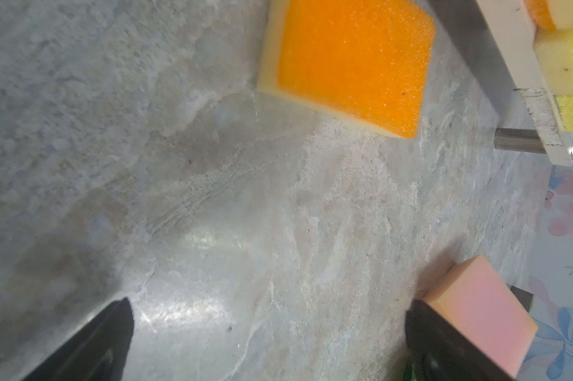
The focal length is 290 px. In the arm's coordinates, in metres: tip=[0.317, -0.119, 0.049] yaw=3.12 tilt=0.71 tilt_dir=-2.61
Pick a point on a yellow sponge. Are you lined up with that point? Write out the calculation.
Yellow sponge: at (571, 51)
Spot straight below the gripper: (209, 264)
Offset right in the picture ~ 0.178 m
Offset up in the picture ~ 0.093 m
Picture right, in the arm's axes = (cos(yaw), sin(yaw)) = (cos(3.12), sin(3.12)) = (-1.000, 0.022)
Picture up, in the arm's axes = (-sin(yaw), cos(yaw)) = (-0.022, -1.000)
Move = offset right * picture right + offset up * picture up = 0.178 * (-1.000, 0.022) + 0.093 * (-0.022, -1.000) = (-0.180, -0.089) m
Goal = tip + move = (0.317, -0.119) + (-0.180, -0.089) = (0.137, -0.208) m
Distance to move = sqrt((-0.180)**2 + (-0.089)**2) = 0.201 m
Lined up (within 0.02 m)? 0.201 >= 0.02, so no
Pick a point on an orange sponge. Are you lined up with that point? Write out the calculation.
Orange sponge: at (347, 40)
Spot straight below the gripper: (209, 264)
Offset right in the picture ~ 0.065 m
Offset up in the picture ~ 0.094 m
Picture right, in the arm's axes = (cos(yaw), sin(yaw)) = (cos(3.12), sin(3.12)) = (-1.000, 0.022)
Picture up, in the arm's axes = (-sin(yaw), cos(yaw)) = (-0.022, -1.000)
Move = offset right * picture right + offset up * picture up = 0.065 * (-1.000, 0.022) + 0.094 * (-0.022, -1.000) = (-0.067, -0.093) m
Goal = tip + move = (0.317, -0.119) + (-0.067, -0.093) = (0.250, -0.212) m
Distance to move = sqrt((-0.067)**2 + (-0.093)**2) = 0.115 m
Lined up (within 0.02 m)? 0.115 >= 0.02, so no
